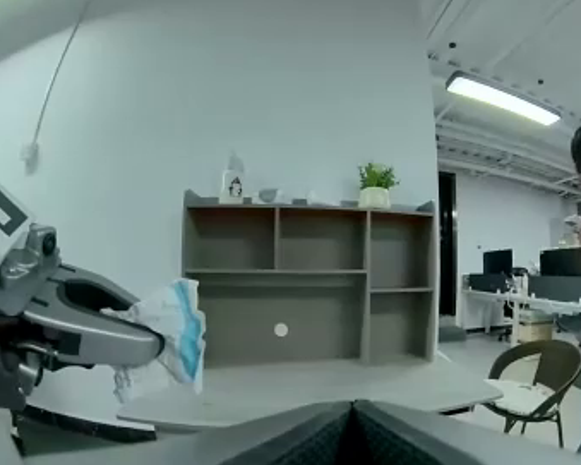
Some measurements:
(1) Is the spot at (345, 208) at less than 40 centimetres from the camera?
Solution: No
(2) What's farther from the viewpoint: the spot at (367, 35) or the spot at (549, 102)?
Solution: The spot at (549, 102)
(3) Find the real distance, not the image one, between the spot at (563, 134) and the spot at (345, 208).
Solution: 366.8 centimetres
